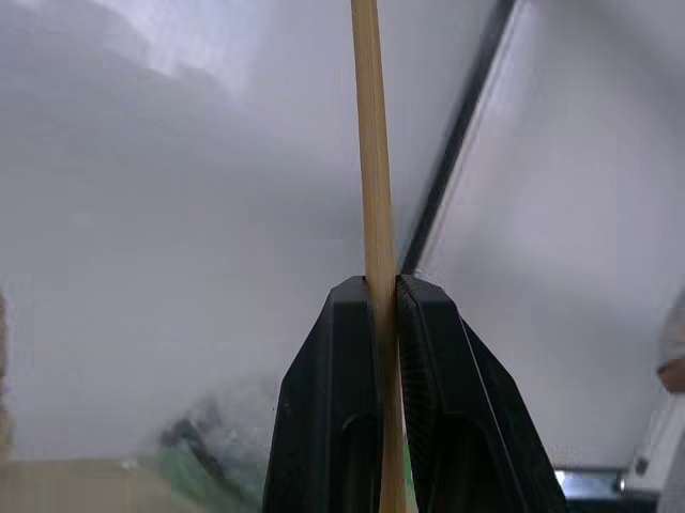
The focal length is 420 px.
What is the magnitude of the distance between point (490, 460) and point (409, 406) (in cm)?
1.8

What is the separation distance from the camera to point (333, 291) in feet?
0.279

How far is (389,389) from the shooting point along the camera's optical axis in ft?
0.295

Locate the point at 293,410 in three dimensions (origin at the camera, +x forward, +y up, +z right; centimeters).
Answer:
(6.2, -2.2, -0.7)

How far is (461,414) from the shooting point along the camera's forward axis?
61mm

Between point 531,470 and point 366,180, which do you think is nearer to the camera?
point 531,470

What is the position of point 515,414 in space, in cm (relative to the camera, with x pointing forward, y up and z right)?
(6.3, -2.3, 2.6)

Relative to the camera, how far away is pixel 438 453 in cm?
6.3

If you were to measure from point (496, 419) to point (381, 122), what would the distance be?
7.0 centimetres

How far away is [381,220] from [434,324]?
3.1 cm

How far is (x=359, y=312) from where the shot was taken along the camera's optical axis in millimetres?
75

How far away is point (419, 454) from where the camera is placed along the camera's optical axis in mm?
68

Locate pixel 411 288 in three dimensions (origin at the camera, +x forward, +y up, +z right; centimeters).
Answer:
(8.7, -0.6, 1.4)

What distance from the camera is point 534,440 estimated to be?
0.199ft

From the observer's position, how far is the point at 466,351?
6.9 cm

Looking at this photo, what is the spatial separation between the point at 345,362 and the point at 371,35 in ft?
0.264

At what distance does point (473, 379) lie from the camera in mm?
65
